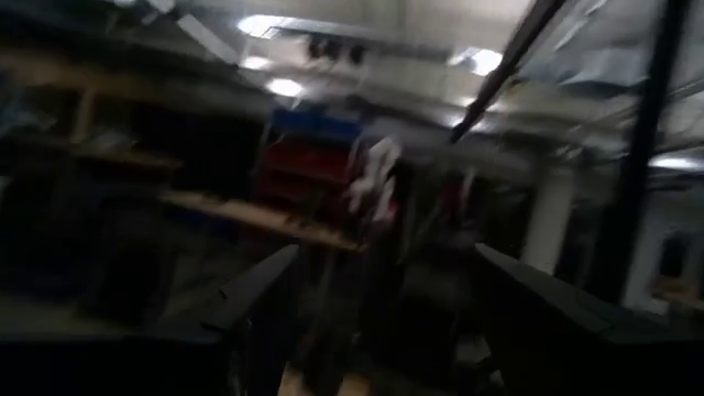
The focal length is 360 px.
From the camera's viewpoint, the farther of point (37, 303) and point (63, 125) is point (63, 125).
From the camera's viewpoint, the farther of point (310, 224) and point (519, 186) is point (519, 186).
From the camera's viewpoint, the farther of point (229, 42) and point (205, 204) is point (229, 42).
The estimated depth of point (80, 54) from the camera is 372 cm.
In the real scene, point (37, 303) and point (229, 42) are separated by 296 cm, point to point.
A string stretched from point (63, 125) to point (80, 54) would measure 86 cm.
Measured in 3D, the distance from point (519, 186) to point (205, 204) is 357 cm.
